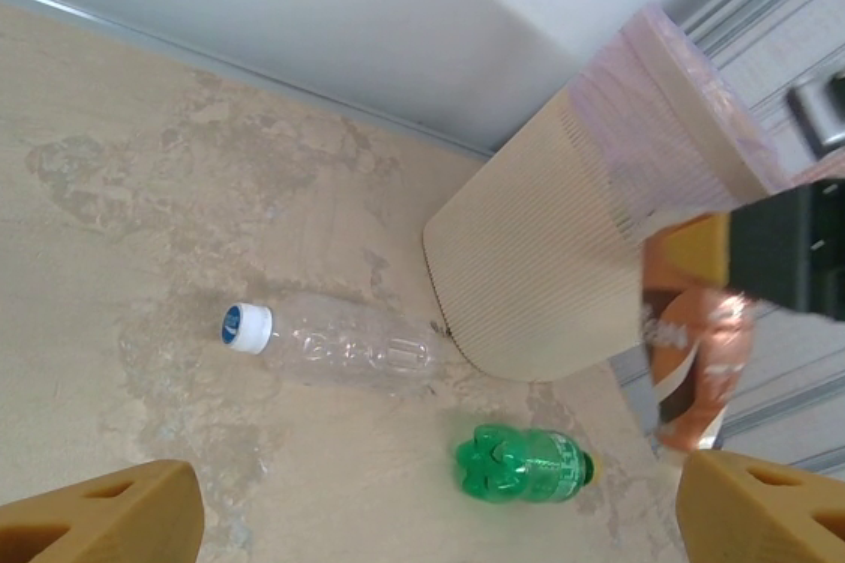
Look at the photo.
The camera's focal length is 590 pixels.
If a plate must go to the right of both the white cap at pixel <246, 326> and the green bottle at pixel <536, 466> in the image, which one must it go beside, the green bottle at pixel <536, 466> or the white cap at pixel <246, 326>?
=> the green bottle
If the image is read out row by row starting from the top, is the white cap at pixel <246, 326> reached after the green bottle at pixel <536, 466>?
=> no
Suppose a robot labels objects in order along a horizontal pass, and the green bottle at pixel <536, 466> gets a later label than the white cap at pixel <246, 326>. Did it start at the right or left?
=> left
